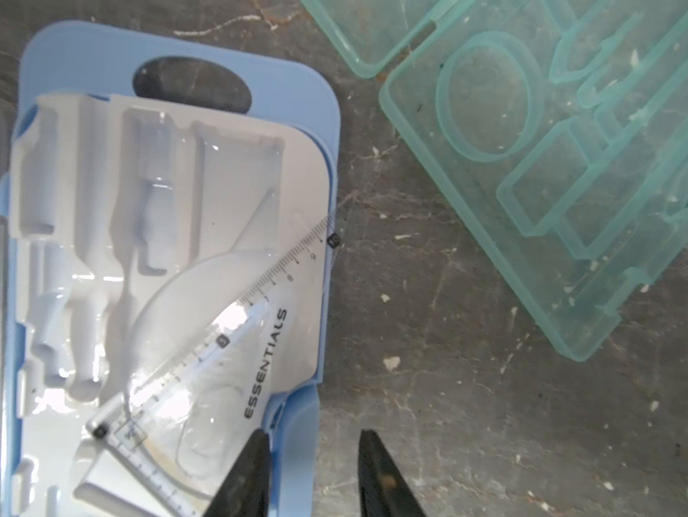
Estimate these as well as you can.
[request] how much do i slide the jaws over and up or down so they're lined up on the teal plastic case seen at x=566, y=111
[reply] Right: 11.4 centimeters and up: 8.7 centimeters
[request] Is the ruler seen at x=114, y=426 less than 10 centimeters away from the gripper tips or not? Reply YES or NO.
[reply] YES
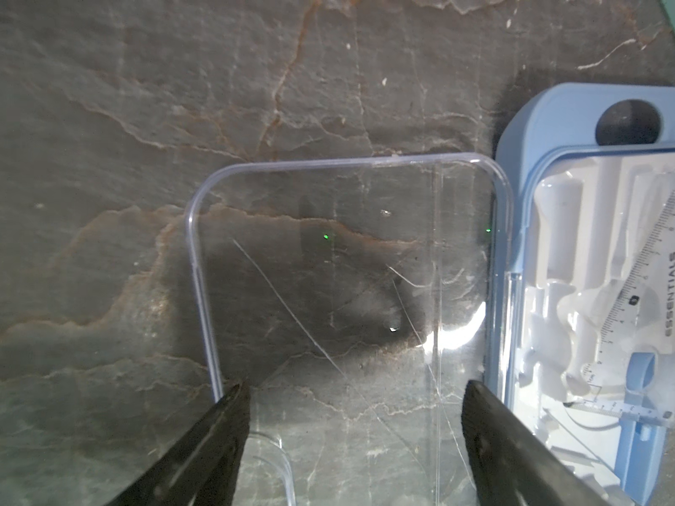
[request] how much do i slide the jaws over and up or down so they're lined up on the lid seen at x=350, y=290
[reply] Left: 0.2 centimeters and up: 2.8 centimeters
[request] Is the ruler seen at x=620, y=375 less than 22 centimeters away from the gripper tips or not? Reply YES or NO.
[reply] YES
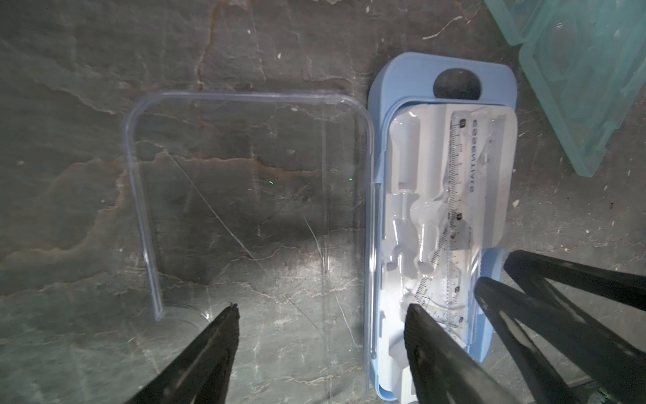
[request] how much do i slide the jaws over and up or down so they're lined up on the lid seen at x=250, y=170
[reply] Left: 3.4 centimeters and up: 5.0 centimeters
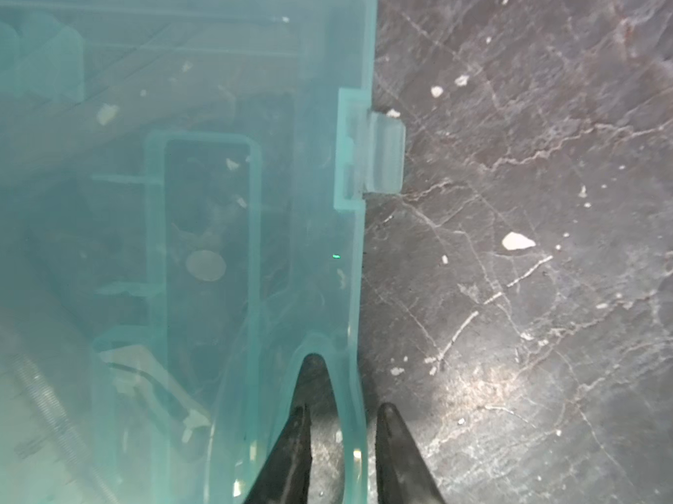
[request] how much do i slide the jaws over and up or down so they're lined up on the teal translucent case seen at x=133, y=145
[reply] Left: 5.8 centimeters and up: 7.0 centimeters
